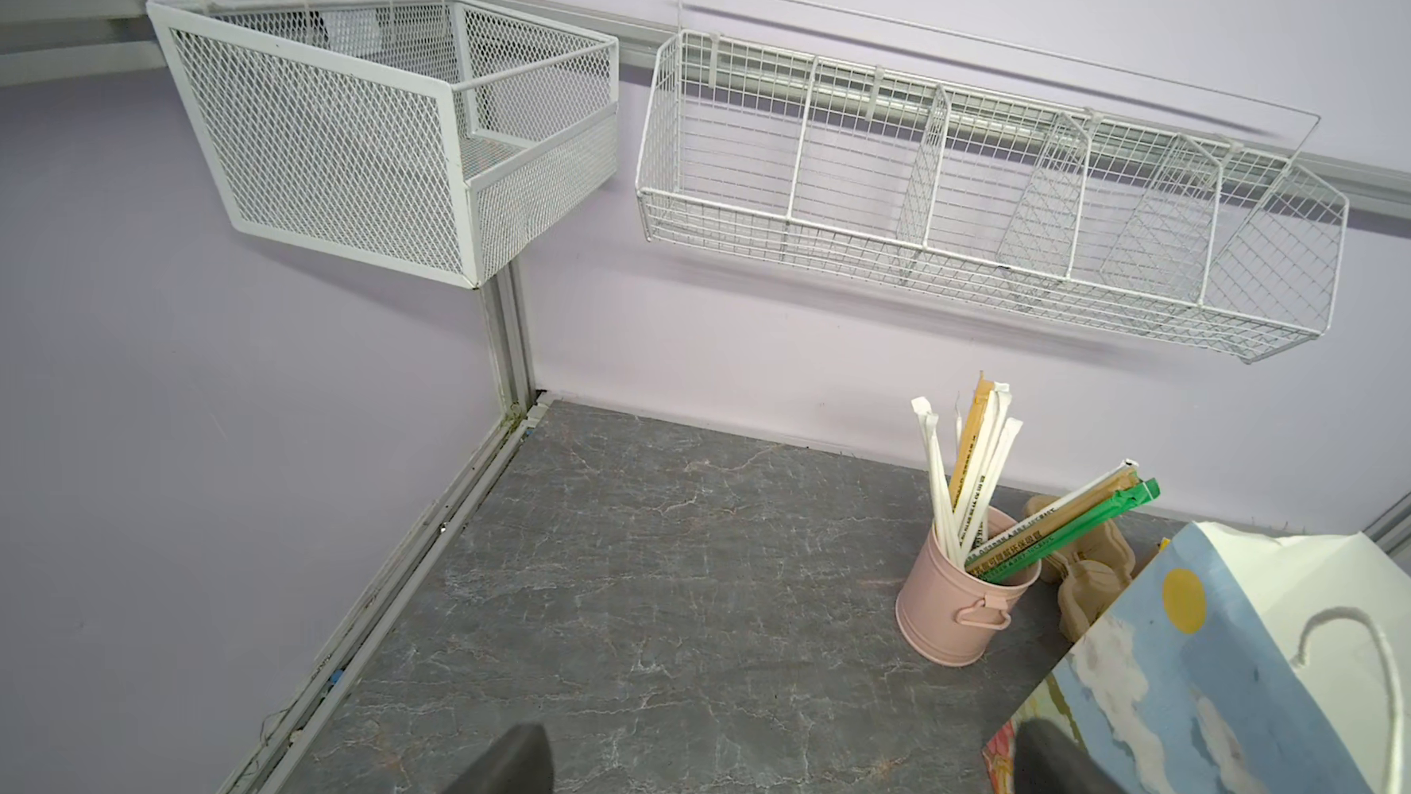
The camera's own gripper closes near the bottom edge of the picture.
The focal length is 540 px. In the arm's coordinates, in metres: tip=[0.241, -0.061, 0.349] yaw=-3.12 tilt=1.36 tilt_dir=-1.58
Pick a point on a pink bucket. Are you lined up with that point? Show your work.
Pink bucket: at (949, 610)
Going straight down, the gripper lands: below the picture
Offset right in the picture ≈ 0.203 m
Offset up in the picture ≈ 0.240 m
Picture right, in the arm's axes = (cos(yaw), sin(yaw)) = (cos(-3.12), sin(-3.12)) = (-1.000, -0.022)
Picture up, in the arm's axes = (-sin(yaw), cos(yaw)) = (0.022, -1.000)
Move = offset right * picture right + offset up * picture up = 0.203 * (-1.000, -0.022) + 0.240 * (0.022, -1.000) = (-0.198, -0.244) m
New position = tip + move = (0.241, -0.061) + (-0.198, -0.244) = (0.043, -0.305) m
Length of the move = sqrt((-0.198)^2 + (-0.244)^2) = 0.314 m
Lined up (within 0.02 m)? 0.314 >= 0.02, so no
